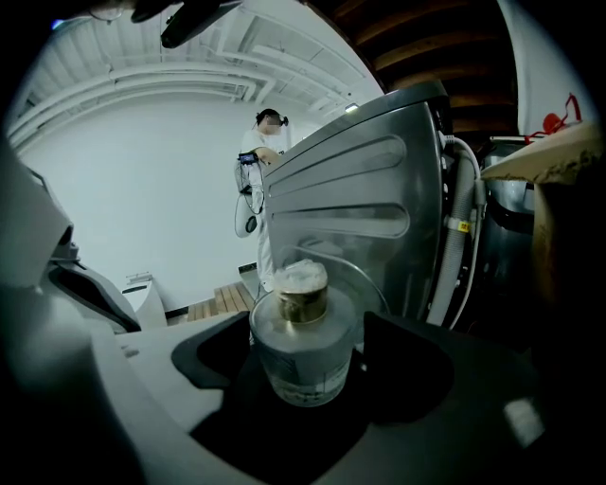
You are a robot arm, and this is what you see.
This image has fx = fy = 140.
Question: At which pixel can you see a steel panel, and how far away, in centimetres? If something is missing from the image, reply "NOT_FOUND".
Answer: x=379, y=188, 18.3 cm

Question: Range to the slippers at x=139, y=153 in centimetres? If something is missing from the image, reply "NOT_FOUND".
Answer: NOT_FOUND

